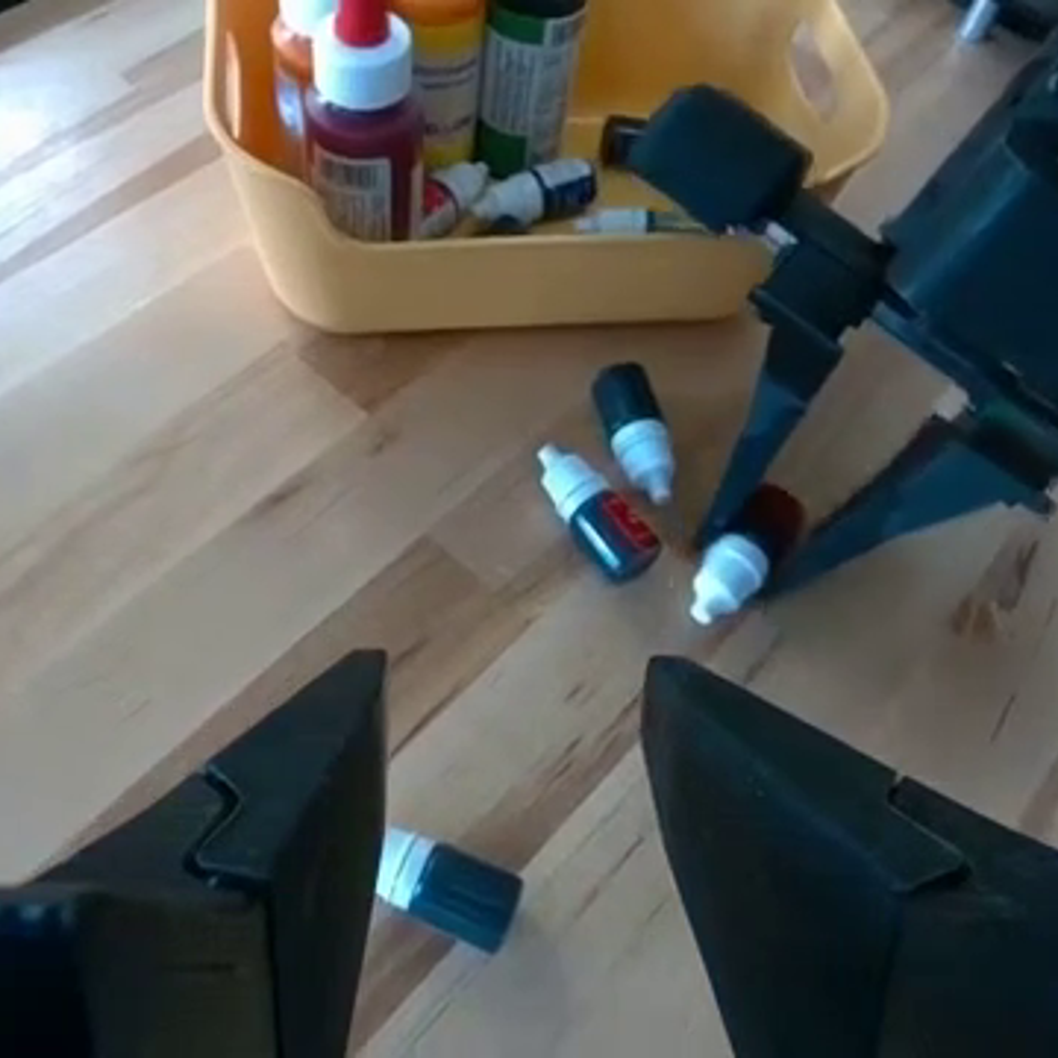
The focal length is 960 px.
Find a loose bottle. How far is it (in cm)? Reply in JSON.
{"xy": [451, 886], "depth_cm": 23.0}
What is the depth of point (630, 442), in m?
0.30
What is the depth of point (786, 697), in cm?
27.6
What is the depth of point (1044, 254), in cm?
20.3
